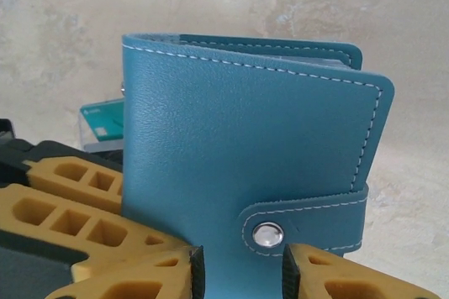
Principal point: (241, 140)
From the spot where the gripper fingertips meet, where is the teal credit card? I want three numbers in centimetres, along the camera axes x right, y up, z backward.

-12.5, 5.5, -20.5

